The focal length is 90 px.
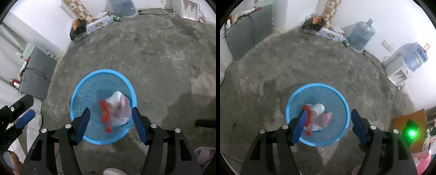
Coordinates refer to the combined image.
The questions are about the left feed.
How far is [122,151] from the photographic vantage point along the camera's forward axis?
14.87 inches

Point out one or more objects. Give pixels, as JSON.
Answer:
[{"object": "red packet", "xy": [106, 113]}, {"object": "shoe", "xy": [114, 173]}, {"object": "white cup", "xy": [114, 99]}, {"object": "grey cabinet", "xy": [38, 74]}]

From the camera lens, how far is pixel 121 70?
53.7 cm

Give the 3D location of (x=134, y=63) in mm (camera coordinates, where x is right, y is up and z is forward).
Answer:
(169, 155, 510)

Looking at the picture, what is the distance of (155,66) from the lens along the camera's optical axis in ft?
1.456

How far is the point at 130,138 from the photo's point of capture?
389mm

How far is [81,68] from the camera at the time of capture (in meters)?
0.720

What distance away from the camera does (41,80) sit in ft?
2.682

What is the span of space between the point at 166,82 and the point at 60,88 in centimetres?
89.2

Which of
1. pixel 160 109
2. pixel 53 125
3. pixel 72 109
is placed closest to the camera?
pixel 72 109

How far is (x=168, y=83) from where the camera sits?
383mm

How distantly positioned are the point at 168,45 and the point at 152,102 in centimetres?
42.1

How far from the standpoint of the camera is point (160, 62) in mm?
435

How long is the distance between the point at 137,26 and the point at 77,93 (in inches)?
29.36

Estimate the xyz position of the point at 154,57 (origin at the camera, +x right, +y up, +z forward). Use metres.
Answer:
(0.294, 0.193, 0.460)

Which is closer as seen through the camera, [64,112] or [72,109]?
[72,109]

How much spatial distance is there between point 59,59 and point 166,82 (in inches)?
50.01

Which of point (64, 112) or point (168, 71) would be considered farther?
point (64, 112)
